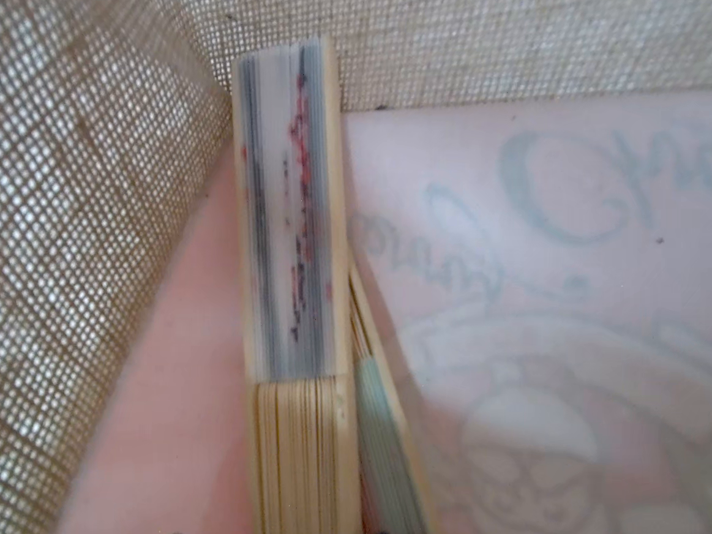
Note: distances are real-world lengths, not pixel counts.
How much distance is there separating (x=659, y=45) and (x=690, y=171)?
32mm

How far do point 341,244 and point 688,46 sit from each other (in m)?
0.100

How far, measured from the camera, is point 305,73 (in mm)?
127

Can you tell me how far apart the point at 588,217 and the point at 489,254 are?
2.6cm

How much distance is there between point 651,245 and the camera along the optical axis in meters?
0.122

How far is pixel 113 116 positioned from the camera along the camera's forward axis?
108 mm

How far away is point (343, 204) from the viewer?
0.120m

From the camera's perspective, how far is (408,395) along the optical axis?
0.118m

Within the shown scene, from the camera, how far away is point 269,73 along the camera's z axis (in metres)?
0.128

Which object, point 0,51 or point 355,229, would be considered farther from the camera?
point 355,229

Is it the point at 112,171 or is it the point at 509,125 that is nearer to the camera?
the point at 112,171

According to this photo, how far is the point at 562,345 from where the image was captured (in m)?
0.118

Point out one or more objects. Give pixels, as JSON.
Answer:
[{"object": "folding fan", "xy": [294, 457]}]

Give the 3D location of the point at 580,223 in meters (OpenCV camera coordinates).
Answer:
(0.057, -0.010, 0.124)

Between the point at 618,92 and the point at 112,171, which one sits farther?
the point at 618,92

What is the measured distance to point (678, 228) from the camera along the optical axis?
0.123m

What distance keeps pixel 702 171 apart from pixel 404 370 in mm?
88

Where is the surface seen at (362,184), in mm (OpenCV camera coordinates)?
(0, -23, 134)
